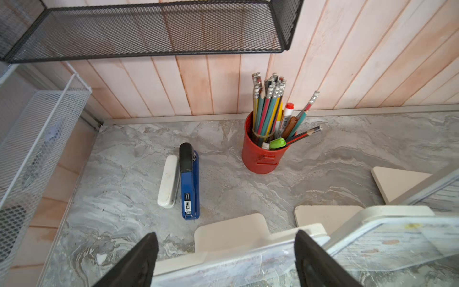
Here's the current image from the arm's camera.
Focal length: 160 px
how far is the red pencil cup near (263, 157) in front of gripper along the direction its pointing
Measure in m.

0.192 m

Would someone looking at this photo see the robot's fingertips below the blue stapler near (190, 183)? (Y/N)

Y

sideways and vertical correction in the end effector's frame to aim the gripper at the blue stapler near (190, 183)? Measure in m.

left: 0.071 m, down: 0.121 m

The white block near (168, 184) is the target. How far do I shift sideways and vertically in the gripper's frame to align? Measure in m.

left: 0.117 m, down: 0.127 m

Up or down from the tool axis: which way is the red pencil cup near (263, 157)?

down

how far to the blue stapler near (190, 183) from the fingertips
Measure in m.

0.241 m

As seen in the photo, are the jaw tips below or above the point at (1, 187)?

below

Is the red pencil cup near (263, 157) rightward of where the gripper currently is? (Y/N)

Y

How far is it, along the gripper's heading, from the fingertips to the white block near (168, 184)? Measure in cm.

20.1 cm

